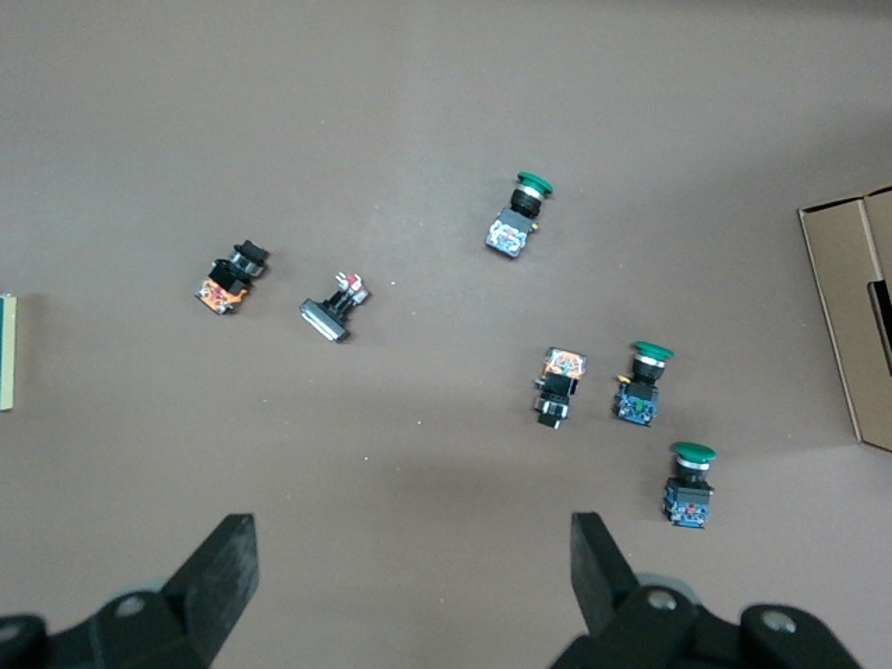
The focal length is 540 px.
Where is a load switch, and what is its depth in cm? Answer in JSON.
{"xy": [7, 351], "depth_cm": 55.8}
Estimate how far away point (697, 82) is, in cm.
52.4
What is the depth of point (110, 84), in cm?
55.2
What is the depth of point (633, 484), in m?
0.547
